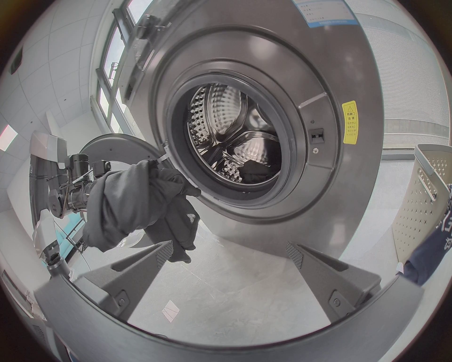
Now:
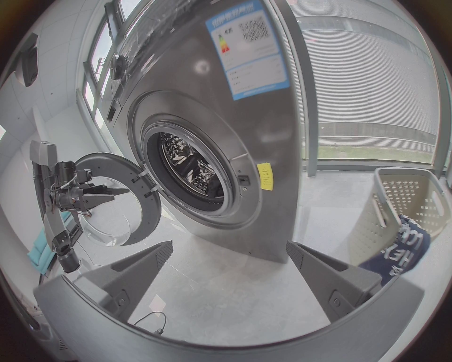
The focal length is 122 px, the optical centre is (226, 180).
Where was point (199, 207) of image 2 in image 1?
[234, 197]
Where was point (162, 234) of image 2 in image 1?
hidden
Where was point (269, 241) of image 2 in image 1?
[327, 232]
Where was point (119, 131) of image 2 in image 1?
[137, 110]
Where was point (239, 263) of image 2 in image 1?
[274, 268]
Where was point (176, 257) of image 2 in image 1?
[197, 263]
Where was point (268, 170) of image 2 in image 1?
[353, 112]
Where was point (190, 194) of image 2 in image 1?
[220, 183]
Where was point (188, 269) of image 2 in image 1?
[212, 277]
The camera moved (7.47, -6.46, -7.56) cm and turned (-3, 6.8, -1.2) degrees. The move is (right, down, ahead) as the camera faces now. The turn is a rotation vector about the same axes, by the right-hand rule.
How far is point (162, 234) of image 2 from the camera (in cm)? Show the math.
In image 1: hidden, so can't triangulate
Depth by eye ≈ 80.9 cm
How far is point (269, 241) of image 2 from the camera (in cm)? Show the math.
In image 1: (327, 232)
Lens distortion: too large to triangulate
Depth by eye ≈ 32.2 cm
